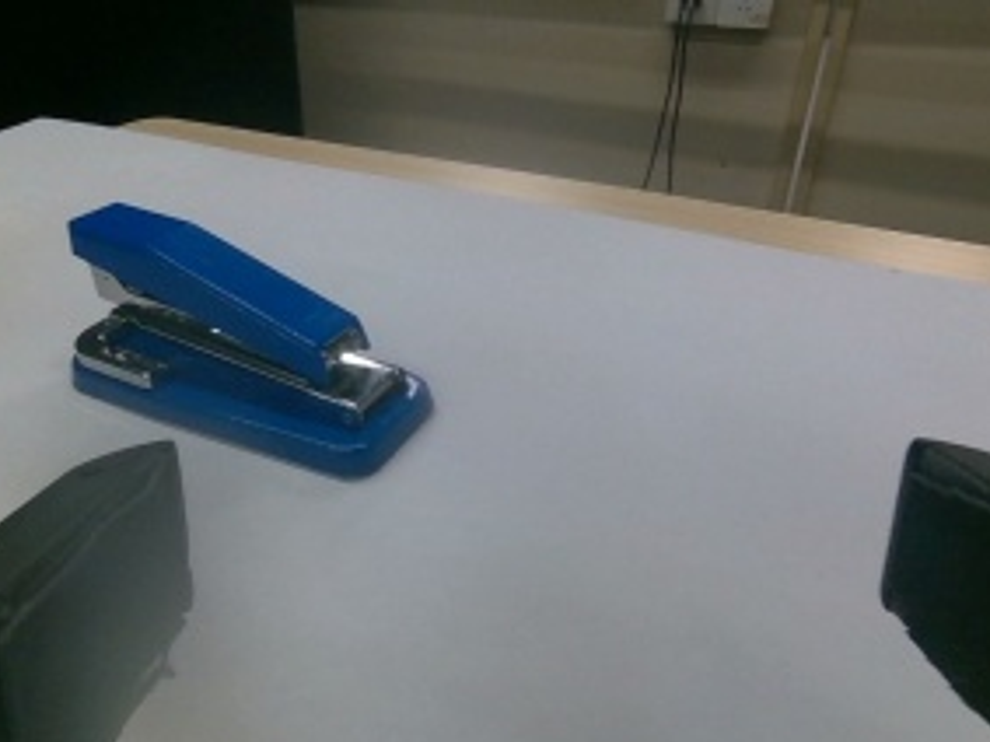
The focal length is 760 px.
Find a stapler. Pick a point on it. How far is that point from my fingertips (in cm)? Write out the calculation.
Where the fingertips would meet: pixel (527, 463), depth ≈ 11.2 cm
Stapler: pixel (225, 351), depth ≈ 25.4 cm
Forward = object depth − fingertip depth = 25.4 − 11.2 = 14.2 cm
Right of the fingertips ≈ -9.0 cm
Down from the fingertips ≈ -2.9 cm
Total distance = √(forward² + right² + down²) = √(14.2² + (-9.0)² + (-2.9)²) = 17.1 cm
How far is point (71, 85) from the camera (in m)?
0.95
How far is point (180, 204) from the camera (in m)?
0.43
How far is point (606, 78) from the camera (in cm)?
139.3
